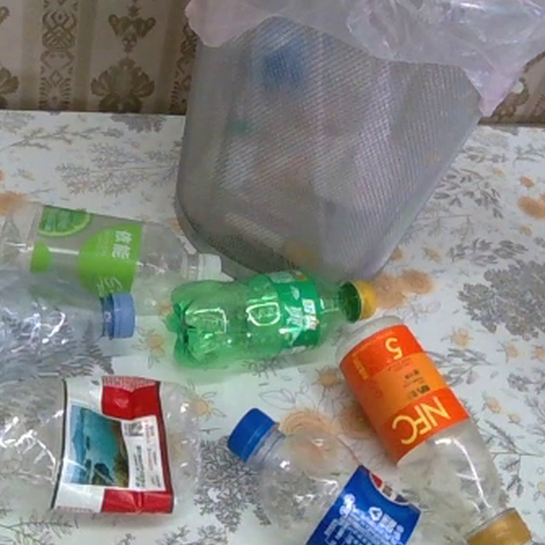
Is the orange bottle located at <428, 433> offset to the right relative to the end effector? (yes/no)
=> yes
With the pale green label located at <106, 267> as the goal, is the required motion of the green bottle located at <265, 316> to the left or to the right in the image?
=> left
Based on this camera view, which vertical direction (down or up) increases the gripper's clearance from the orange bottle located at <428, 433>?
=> up
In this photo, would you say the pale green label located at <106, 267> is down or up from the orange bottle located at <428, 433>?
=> up
